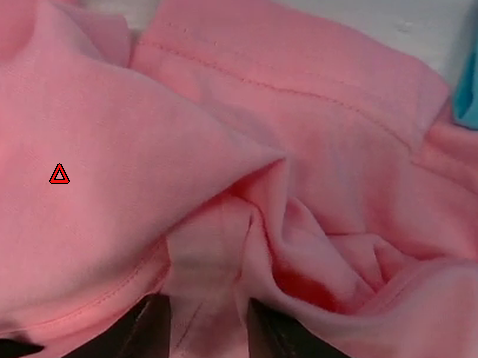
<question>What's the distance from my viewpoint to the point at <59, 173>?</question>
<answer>approx. 115 mm</answer>
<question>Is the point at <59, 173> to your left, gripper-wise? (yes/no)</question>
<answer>yes</answer>
